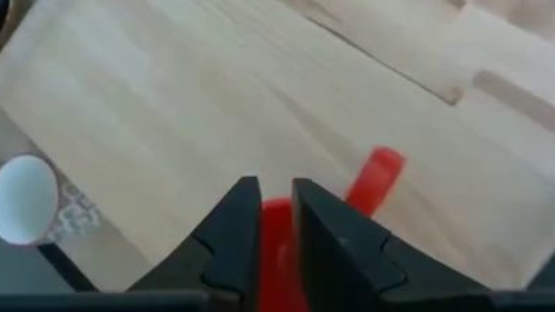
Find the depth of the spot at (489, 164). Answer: The camera is 26.1 cm from the spot at (489, 164).
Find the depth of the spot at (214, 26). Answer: The camera is 31.4 cm from the spot at (214, 26).
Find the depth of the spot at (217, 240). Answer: The camera is 7.3 cm from the spot at (217, 240).
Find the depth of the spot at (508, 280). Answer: The camera is 25.6 cm from the spot at (508, 280).
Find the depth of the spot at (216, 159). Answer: The camera is 30.5 cm from the spot at (216, 159).
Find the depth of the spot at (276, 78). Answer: The camera is 29.9 cm from the spot at (276, 78).
